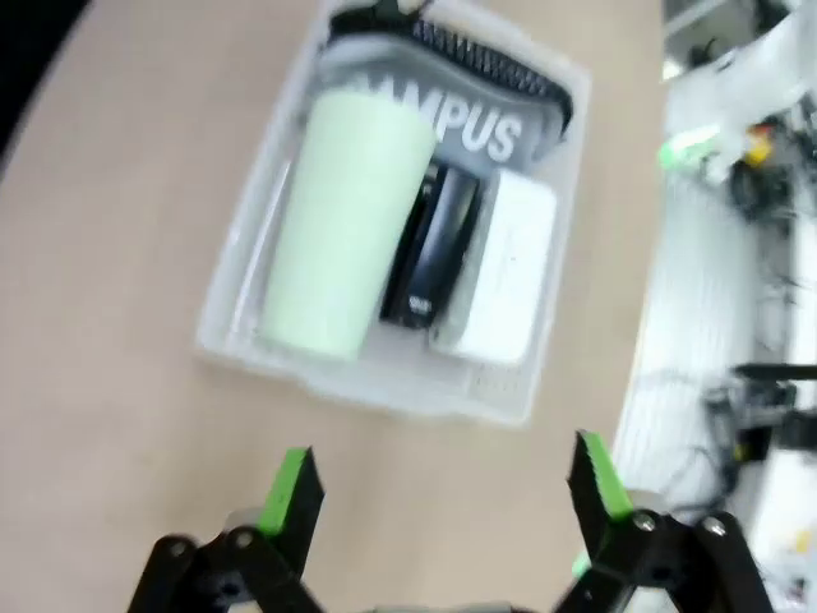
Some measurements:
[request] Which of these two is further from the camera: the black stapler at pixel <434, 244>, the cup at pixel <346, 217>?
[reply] The black stapler
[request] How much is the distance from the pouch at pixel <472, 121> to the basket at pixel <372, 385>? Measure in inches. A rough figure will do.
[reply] 8in
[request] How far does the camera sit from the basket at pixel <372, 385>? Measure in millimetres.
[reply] 348mm
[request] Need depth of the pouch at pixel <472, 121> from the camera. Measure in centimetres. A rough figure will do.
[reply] 32cm
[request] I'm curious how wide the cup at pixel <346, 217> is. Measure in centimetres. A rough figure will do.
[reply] 8cm
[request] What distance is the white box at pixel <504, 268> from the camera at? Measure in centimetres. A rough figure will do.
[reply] 31cm
